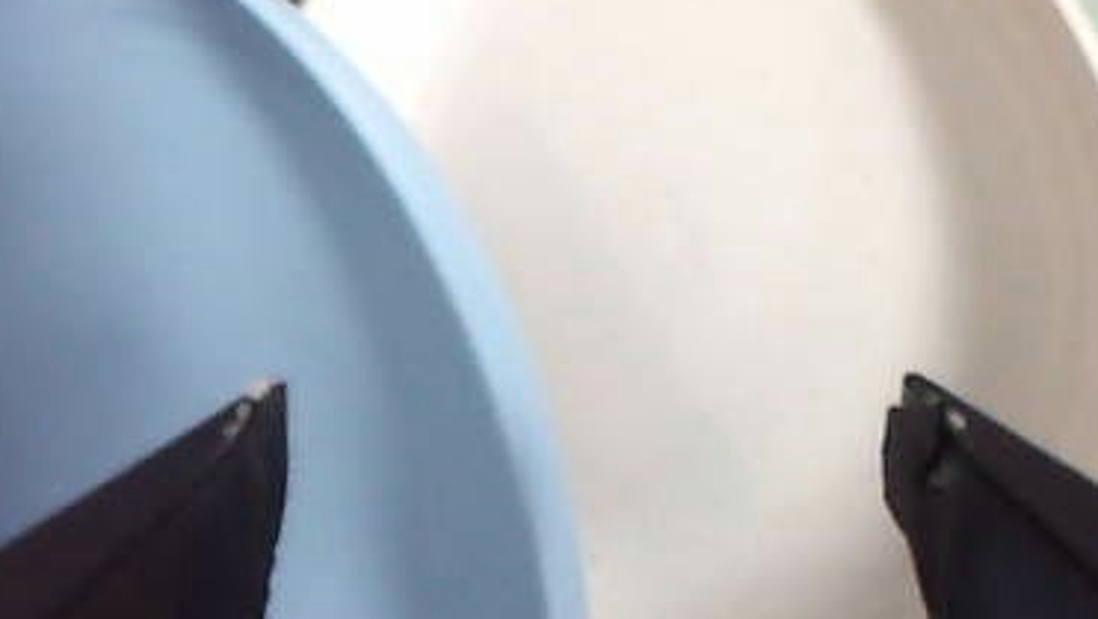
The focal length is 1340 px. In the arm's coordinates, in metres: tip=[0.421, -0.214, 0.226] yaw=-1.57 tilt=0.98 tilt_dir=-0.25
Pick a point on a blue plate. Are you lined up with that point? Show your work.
Blue plate: pixel (54, 188)
Where the gripper would land if lowered straight down: (435, 588)
Offset right in the image: about -0.062 m
Offset up in the image: about 0.073 m
Image right, in the arm's axes = (cos(yaw), sin(yaw)) = (cos(-1.57), sin(-1.57)) = (0.001, -1.000)
Image up, in the arm's axes = (-sin(yaw), cos(yaw)) = (1.000, 0.001)
Move = offset right * image right + offset up * image up = -0.062 * (0.001, -1.000) + 0.073 * (1.000, 0.001) = (0.073, 0.062) m
Goal = tip + move = (0.421, -0.214) + (0.073, 0.062) = (0.494, -0.152) m
Distance to move = sqrt(0.073^2 + 0.062^2) = 0.096 m
Lined up (within 0.02 m)? 0.096 >= 0.02, so no
